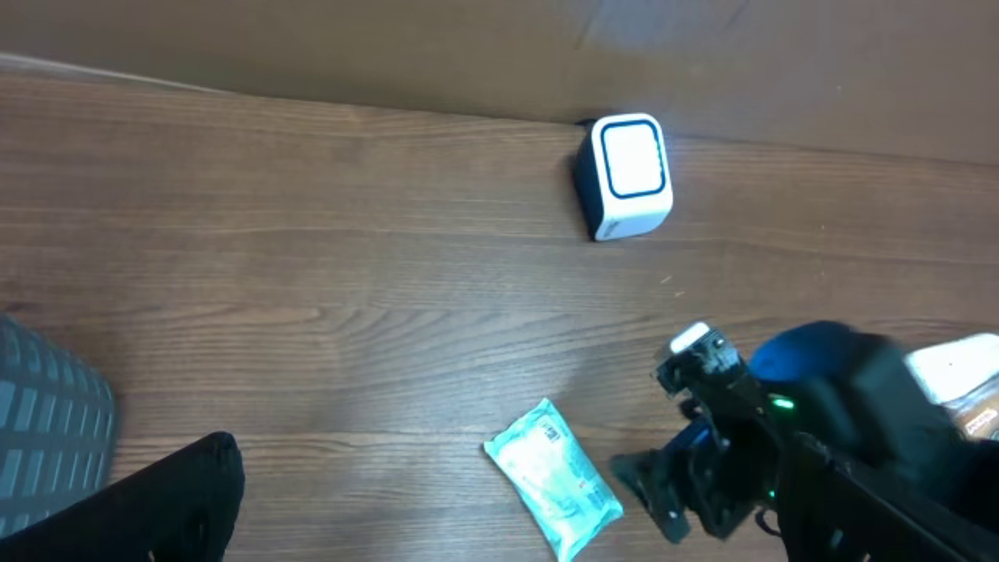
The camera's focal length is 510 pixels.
Tell me the distance from the viewpoint to the packet at (x=536, y=451).
Answer: 50.7 centimeters.
Left or right of the gripper: the grey ribbed bin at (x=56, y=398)?
Answer: Left.
Sideways, where's the packet at (x=536, y=451) compared to the fingertips?
Answer: Right by 3.3 centimeters.
What's the approach distance from the fingertips to the grey ribbed bin?
Answer: 20.0 centimeters.
